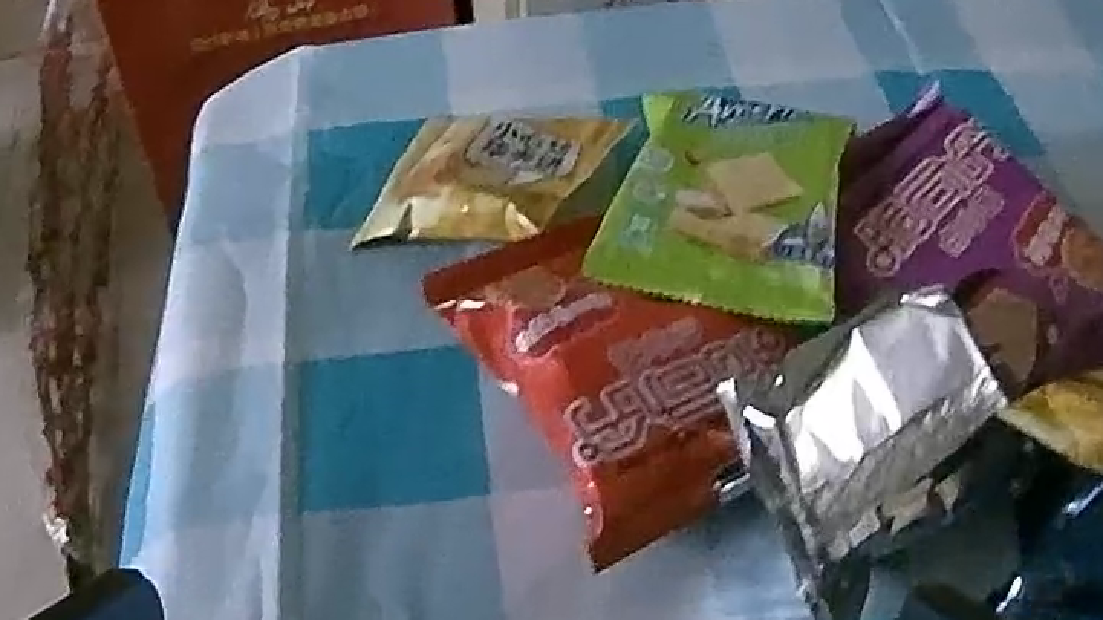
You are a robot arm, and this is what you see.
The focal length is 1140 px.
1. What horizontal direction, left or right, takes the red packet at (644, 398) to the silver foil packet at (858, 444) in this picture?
right
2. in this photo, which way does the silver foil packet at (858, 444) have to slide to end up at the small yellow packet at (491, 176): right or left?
left
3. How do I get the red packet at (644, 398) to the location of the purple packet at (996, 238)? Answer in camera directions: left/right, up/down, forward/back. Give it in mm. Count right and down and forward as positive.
+111, -45, +30
